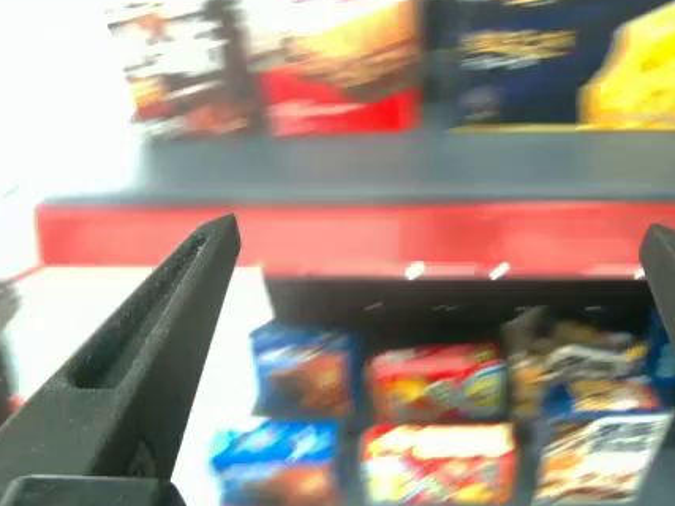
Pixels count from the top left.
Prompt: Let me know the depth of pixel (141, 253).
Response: ~313 mm

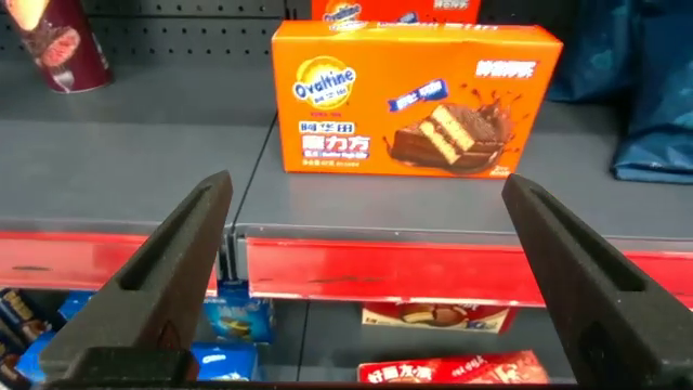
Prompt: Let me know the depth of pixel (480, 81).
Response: ~217 mm

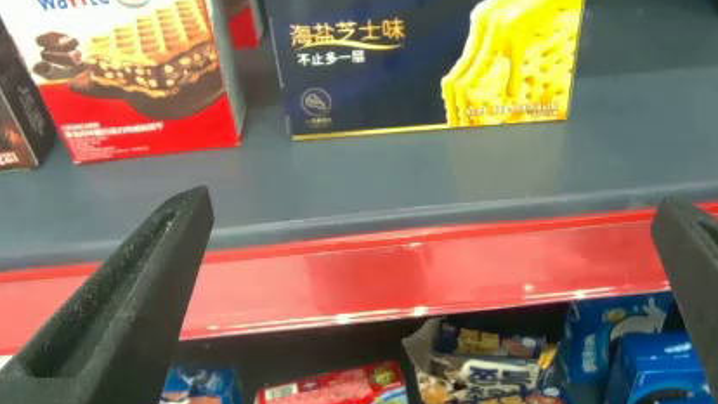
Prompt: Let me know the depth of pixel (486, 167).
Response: ~278 mm

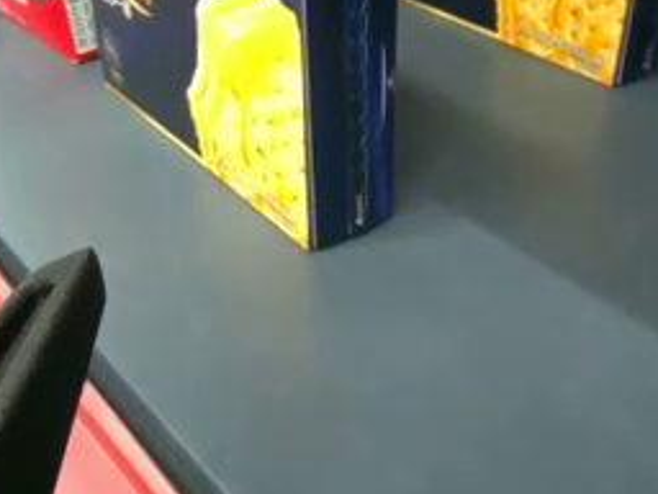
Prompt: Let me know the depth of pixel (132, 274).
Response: ~258 mm

